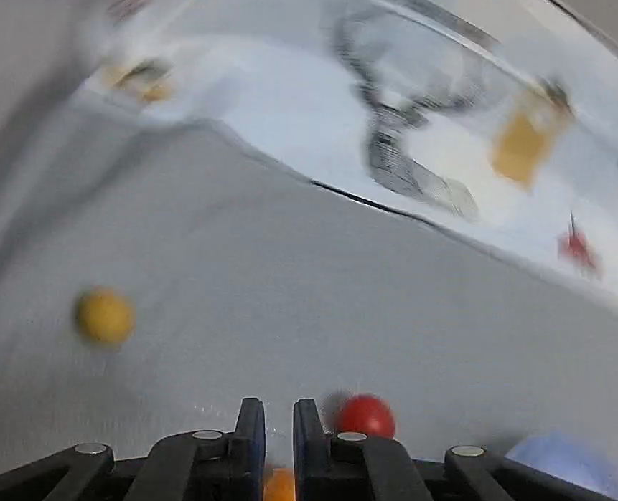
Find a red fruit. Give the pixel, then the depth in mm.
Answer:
[367, 414], 283 mm

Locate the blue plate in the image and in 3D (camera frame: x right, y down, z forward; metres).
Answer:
(563, 459), at (0.187, 0.149, 0.337)

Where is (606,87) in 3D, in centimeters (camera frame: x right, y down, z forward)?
(33.0, -18.4, 51.0)

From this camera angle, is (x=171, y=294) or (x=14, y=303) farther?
(x=171, y=294)

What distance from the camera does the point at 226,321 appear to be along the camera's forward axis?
30.4cm

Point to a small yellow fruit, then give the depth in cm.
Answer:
(104, 314), 24.8 cm

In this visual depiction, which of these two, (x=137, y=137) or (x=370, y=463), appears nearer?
(x=370, y=463)

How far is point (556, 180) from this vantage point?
575mm

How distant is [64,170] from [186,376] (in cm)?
15.7

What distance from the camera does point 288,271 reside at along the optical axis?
348mm

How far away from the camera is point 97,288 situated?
0.278 m

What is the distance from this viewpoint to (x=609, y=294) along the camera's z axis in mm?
531

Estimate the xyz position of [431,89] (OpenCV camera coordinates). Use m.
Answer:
(0.125, -0.165, 0.523)

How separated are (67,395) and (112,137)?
0.621 ft

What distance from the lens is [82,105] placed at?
1.165 ft

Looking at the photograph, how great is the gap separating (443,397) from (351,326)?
0.266 feet

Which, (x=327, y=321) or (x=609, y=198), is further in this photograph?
(x=609, y=198)

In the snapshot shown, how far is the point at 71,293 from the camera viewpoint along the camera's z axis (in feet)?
0.879

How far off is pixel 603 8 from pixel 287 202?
0.398 m

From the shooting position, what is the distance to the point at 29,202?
0.292 metres
